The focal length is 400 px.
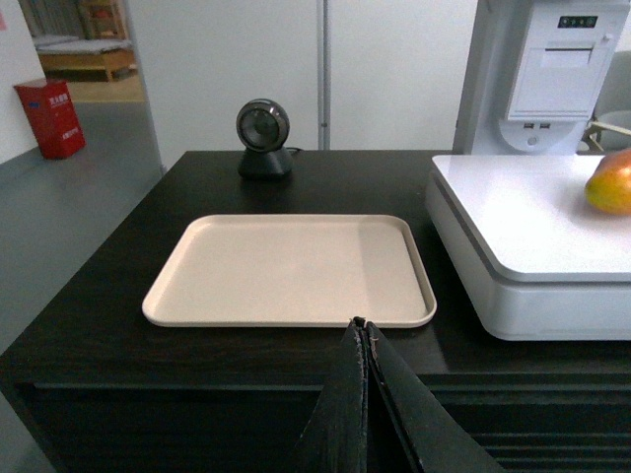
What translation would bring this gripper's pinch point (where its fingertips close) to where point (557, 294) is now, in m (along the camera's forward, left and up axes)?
(0.231, -0.186, -0.019)

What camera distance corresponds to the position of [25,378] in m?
0.36

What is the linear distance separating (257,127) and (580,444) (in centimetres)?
61.9

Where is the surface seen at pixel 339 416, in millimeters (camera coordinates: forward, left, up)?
(68, -2, -30)

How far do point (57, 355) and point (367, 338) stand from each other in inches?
15.25

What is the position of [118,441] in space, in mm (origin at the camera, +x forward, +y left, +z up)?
(395, 209, -200)

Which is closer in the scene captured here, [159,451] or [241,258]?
[159,451]

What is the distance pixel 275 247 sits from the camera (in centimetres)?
51.7

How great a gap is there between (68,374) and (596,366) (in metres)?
0.47

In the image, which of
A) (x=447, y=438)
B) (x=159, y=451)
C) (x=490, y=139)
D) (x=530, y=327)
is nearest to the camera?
(x=447, y=438)

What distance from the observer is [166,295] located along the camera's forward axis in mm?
436

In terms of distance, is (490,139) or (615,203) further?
(490,139)

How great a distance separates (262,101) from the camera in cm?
67.3

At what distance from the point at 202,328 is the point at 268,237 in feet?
0.58

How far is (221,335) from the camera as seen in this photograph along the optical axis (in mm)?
387

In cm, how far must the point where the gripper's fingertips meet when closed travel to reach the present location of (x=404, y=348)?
28.5

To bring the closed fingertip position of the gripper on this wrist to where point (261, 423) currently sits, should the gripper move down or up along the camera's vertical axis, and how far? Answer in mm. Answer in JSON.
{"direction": "down", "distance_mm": 145}

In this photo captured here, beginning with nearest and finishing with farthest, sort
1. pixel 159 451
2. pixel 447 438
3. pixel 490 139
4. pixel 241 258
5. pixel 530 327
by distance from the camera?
pixel 447 438
pixel 530 327
pixel 159 451
pixel 241 258
pixel 490 139

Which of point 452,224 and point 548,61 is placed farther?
point 548,61

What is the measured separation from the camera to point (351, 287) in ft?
1.46

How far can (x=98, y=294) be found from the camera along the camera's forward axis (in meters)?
0.44

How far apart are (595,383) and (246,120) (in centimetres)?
60.1

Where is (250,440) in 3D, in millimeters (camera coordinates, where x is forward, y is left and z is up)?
(380, 73, -190)

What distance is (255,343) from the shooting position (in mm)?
379

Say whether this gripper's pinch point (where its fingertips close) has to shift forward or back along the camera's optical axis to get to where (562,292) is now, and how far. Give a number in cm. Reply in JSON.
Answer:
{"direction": "forward", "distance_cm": 23.0}

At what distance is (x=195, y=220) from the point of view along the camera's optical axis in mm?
558

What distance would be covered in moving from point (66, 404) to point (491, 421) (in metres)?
0.40
